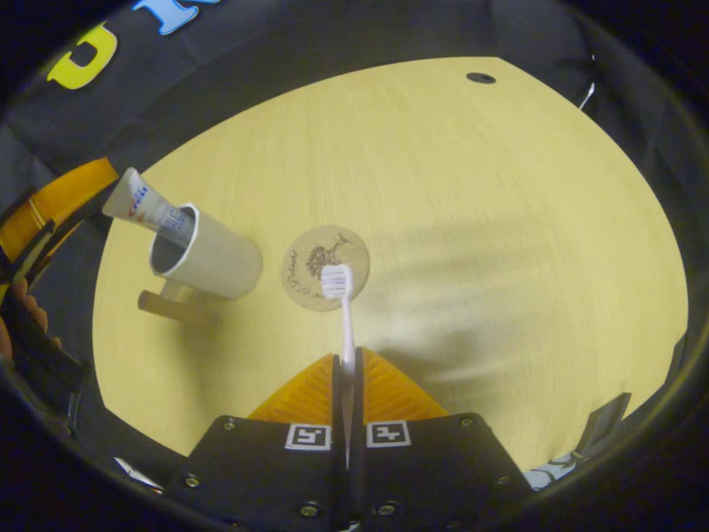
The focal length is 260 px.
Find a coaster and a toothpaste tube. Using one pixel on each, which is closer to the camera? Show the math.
Coaster: at (330, 245), depth ≈ 26.1 cm
Toothpaste tube: at (136, 205), depth ≈ 14.4 cm
Comparison: 14.4 < 26.1
Closer to the camera: toothpaste tube
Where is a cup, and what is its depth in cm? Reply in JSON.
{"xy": [214, 266], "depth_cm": 21.2}
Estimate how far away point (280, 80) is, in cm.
41.2
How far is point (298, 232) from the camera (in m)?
0.284
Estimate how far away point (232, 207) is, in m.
0.340
